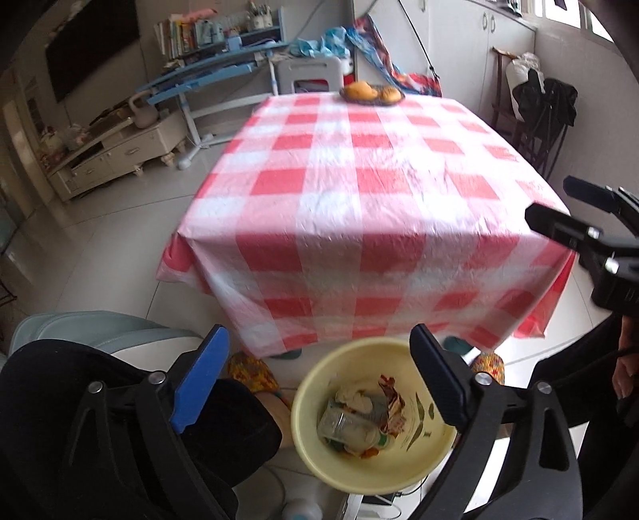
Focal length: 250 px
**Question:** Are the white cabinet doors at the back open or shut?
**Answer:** shut

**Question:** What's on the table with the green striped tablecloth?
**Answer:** The tablecloth is red and white checked, not green striped, and there's a dish of round yellow-brown items on it.

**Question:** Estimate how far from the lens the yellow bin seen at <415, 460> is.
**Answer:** 0.289 meters

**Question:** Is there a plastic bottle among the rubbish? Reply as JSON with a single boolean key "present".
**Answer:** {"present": true}

